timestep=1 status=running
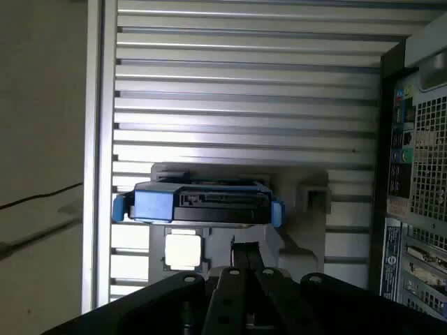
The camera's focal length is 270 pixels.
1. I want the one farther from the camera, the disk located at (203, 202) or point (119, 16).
Point (119, 16).
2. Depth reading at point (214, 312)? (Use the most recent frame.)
8.0cm.
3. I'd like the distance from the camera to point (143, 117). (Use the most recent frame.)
34.1cm.
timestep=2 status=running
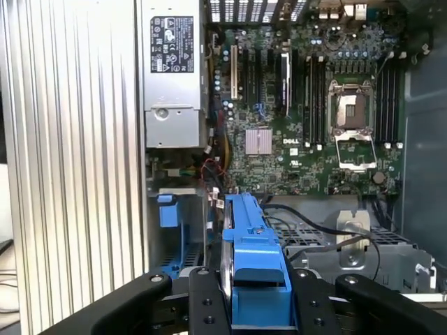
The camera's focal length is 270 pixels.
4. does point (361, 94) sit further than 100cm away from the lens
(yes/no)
No.
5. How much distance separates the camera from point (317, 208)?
48.4cm.
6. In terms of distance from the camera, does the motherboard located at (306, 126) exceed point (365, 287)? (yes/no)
Yes.
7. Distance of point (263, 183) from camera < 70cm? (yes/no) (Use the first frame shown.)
Yes.
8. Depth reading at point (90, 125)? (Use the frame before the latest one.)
34.2cm.
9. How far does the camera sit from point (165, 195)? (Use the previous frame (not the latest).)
18.3cm.
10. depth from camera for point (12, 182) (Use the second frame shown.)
49.9cm.
